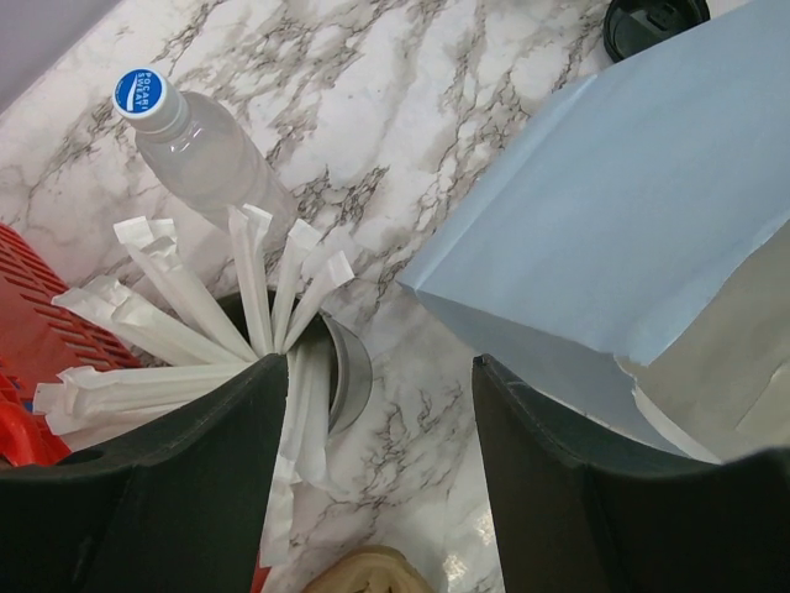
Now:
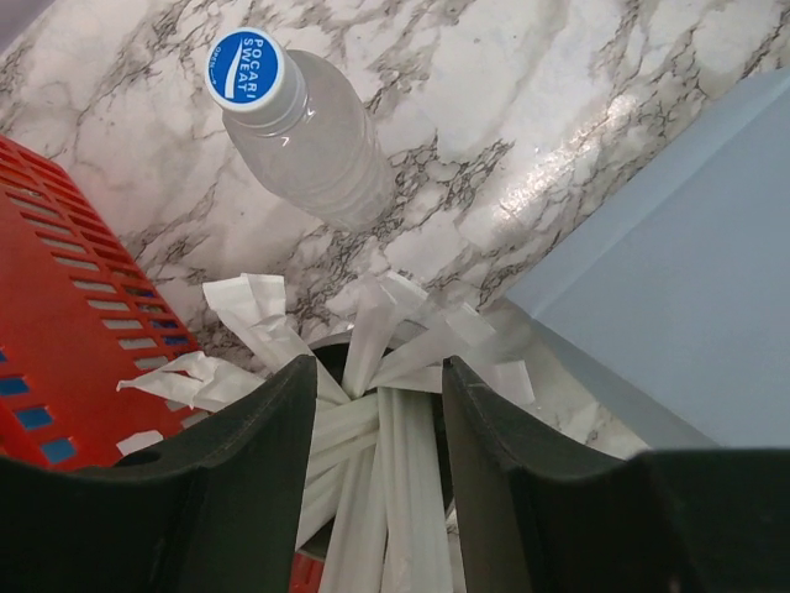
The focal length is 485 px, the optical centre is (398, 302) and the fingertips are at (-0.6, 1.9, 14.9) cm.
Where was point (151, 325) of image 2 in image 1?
[105, 352]
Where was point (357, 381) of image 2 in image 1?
[259, 335]
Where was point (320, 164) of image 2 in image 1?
[209, 168]
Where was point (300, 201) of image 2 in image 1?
[203, 205]
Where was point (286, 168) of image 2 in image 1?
[183, 170]
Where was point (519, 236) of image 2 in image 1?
[403, 237]
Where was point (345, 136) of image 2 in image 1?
[228, 147]
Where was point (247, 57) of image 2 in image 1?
[141, 84]
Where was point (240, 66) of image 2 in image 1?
[136, 90]
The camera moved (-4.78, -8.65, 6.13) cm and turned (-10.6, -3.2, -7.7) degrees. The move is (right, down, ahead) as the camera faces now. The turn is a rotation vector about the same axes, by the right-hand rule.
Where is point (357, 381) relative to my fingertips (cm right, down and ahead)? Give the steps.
Same point in image 1: (259, 335)
Lens distortion: small
With the camera's turn undone = (259, 335) rotated by (10.6, 3.2, 7.7) degrees = (290, 228)
Parallax in y = 228 - 381 = -153 px
Pixels from centre = 228 - 302 = -74 px
Depth = (focal length * move down - pixels from centre * move ahead) / parallax = (485 * (-8.65) - (-74) * 6.13) / (-153) = (-4195.25 - (-453.62)) / (-153) = -3741.63 / (-153) = 24.5 cm
Right of the camera = (x - centre x) * depth / focal length = (357 - 398) * 24.5 / 485 = -2.1 cm
Down from the camera = (y - centre y) * depth / focal length = (381 - 302) * 24.5 / 485 = 4.0 cm
From the fingertips = (right, down, depth) - fingertips = (-2.1, 4.0, 24.5) - (-0.6, 1.9, 14.9) = (-1.5, 2.1, 9.6) cm
If I closed now, would that point be between the fingertips? no
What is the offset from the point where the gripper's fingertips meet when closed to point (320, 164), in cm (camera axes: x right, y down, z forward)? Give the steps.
Same point in image 1: (209, 168)
Lens distortion: small
With the camera's turn undone = (209, 168) rotated by (10.6, 3.2, 7.7) degrees = (253, 44)
Parallax in y = 44 - 164 = -120 px
Pixels from centre = 44 - 302 = -258 px
Depth = (focal length * move down - pixels from centre * move ahead) / parallax = (485 * (-8.65) - (-258) * 6.13) / (-120) = (-4195.25 - (-1581.54)) / (-120) = -2613.71 / (-120) = 21.8 cm
Right of the camera = (x - centre x) * depth / focal length = (320 - 398) * 21.8 / 485 = -3.5 cm
Down from the camera = (y - centre y) * depth / focal length = (164 - 302) * 21.8 / 485 = -6.2 cm
From the fingertips = (right, down, depth) - fingertips = (-3.5, -6.2, 21.8) - (-0.6, 1.9, 14.9) = (-2.9, -8.1, 6.9) cm
If I closed now, would that point be between the fingertips? no
